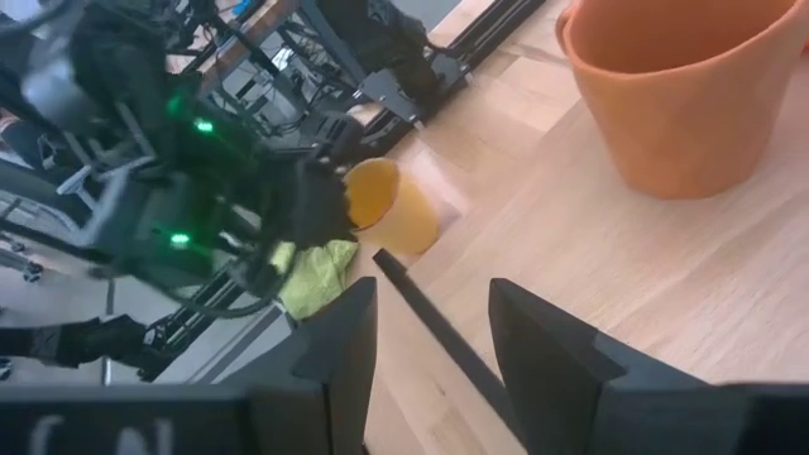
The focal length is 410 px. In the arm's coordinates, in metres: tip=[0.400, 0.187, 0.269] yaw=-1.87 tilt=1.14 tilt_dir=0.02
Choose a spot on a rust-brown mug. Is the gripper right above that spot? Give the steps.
Rust-brown mug: pixel (669, 87)
Spot straight below the gripper: (583, 409)
Offset right in the picture ≈ 0.080 m
Offset up in the picture ≈ 0.086 m
Picture right, in the arm's axes = (cos(yaw), sin(yaw)) = (cos(-1.87), sin(-1.87)) = (-0.295, -0.956)
Picture up, in the arm's axes = (-sin(yaw), cos(yaw)) = (0.956, -0.295)
Move = offset right × picture right + offset up × picture up = 0.080 × (-0.295, -0.956) + 0.086 × (0.956, -0.295) = (0.059, -0.102) m
New position = tip + move = (0.400, 0.187) + (0.059, -0.102) = (0.459, 0.085) m
Distance to move = √(0.059² + (-0.102)²) = 0.118 m
Lined up (within 0.02 m)? 0.118 ≥ 0.02, so no
